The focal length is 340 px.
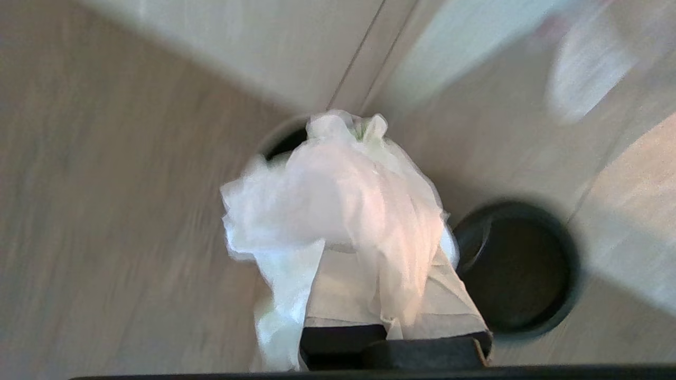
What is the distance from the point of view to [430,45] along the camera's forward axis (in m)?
0.752

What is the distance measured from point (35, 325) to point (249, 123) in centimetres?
64.0

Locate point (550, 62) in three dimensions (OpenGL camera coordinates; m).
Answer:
(0.486, 0.303, -0.776)

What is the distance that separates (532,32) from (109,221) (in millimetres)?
1006

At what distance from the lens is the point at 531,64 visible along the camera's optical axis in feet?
2.537

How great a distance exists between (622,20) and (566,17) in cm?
15.0

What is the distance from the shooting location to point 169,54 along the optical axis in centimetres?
72.7

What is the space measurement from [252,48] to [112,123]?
338 millimetres

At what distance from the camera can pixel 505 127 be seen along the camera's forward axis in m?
0.779

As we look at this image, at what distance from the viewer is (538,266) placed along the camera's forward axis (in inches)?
20.07

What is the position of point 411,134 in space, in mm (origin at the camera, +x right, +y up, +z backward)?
(164, 133, -764)

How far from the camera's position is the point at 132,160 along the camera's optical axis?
733mm

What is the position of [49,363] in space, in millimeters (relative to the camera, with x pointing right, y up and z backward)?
(-633, -372, -750)

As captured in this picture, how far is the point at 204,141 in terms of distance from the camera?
2.431 feet

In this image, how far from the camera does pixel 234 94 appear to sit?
2.429ft

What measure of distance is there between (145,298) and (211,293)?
0.472 feet

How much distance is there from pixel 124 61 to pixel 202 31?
175 millimetres

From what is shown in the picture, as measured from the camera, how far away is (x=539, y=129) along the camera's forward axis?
0.785m
